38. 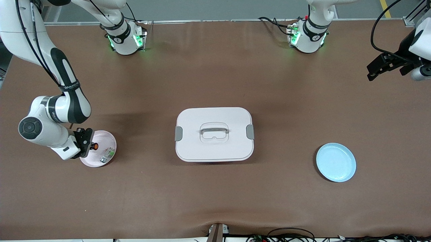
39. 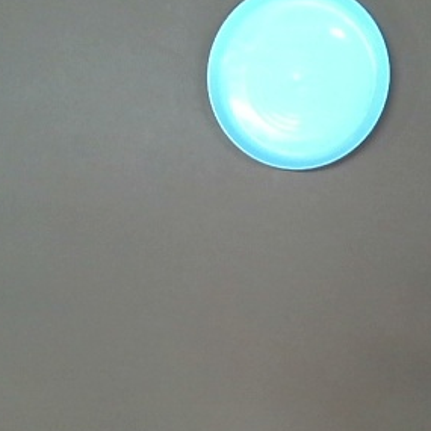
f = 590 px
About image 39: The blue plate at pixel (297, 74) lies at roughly 24 inches from the camera.
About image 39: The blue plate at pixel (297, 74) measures 7 inches across.
